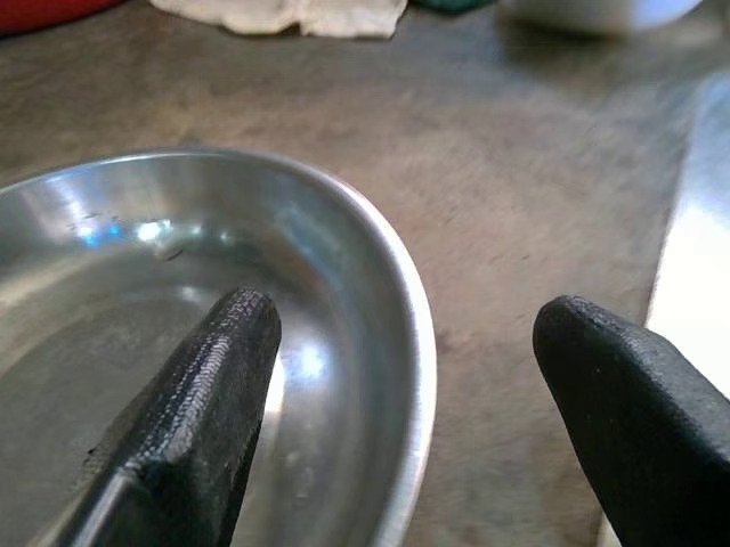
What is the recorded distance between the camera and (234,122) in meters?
0.234

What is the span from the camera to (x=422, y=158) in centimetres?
19.9

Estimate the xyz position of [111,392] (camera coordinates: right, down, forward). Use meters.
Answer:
(-0.072, 0.035, 0.131)

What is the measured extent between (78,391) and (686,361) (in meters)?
0.146

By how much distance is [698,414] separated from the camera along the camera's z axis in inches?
2.35

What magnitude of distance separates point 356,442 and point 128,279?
0.099 metres

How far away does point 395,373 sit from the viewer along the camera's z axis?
105mm

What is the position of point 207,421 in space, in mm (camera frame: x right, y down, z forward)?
(-21, 20, 62)

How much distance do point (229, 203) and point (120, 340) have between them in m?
0.055

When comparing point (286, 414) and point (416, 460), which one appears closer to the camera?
point (416, 460)

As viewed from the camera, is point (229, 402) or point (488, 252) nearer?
point (229, 402)

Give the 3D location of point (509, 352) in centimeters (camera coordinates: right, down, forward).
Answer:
(4.1, 2.4, 13.2)

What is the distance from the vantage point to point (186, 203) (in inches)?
6.27

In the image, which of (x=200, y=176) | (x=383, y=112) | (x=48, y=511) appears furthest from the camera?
(x=383, y=112)

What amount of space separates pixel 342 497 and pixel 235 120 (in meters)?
0.192

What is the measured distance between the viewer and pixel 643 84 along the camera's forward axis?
0.744 feet

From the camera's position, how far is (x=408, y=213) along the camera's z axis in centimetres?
17.6

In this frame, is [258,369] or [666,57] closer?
[258,369]

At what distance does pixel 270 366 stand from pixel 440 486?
4.9cm

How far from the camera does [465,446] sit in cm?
11.4

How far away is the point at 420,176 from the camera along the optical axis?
0.191m

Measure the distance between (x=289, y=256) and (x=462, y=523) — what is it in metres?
0.087

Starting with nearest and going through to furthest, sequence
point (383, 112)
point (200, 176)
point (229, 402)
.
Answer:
1. point (229, 402)
2. point (200, 176)
3. point (383, 112)
